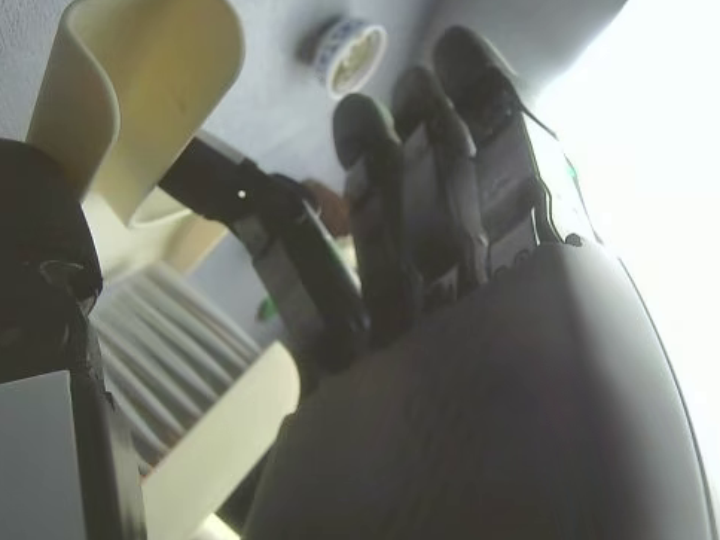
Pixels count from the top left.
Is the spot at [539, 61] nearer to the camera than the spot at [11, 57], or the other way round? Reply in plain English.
Comparing the spot at [11, 57] with the spot at [539, 61], the nearer to the camera is the spot at [11, 57].

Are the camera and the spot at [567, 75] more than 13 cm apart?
yes

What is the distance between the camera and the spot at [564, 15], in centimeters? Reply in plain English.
As far as I can tell, the spot at [564, 15] is 27.1 cm from the camera.

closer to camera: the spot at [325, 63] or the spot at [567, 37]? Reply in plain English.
For the spot at [325, 63] versus the spot at [567, 37], closer to the camera is the spot at [325, 63].

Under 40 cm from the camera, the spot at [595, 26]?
yes

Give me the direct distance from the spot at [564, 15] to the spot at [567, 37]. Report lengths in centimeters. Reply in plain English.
The segment joining the spot at [564, 15] and the spot at [567, 37] has a length of 1.3 cm.

